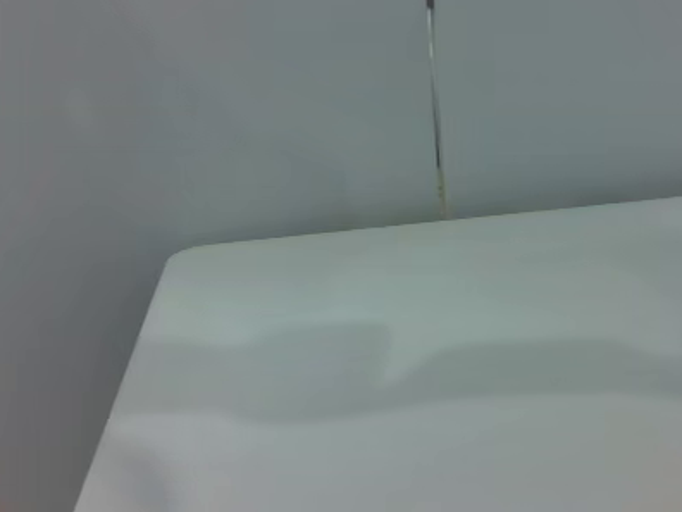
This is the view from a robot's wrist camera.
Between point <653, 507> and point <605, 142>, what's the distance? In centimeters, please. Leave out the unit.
44.1
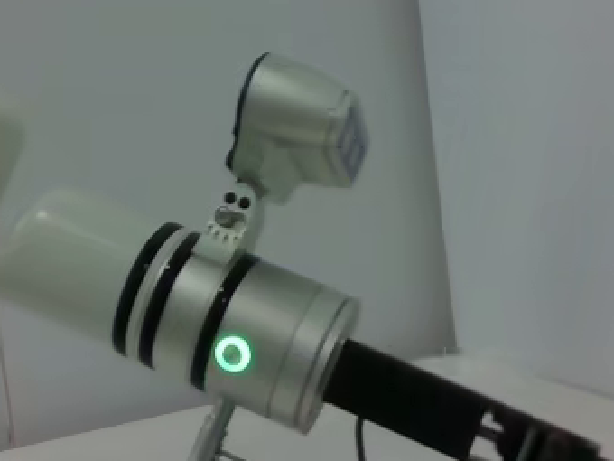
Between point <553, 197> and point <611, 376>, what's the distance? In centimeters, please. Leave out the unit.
13.1
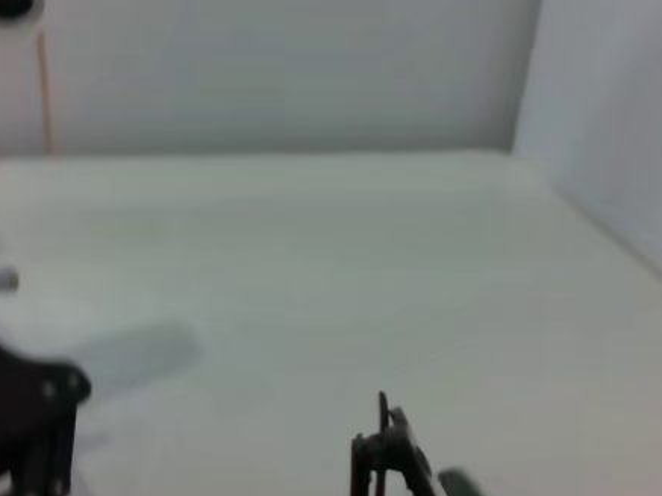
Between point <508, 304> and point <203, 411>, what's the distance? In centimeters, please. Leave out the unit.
22.1
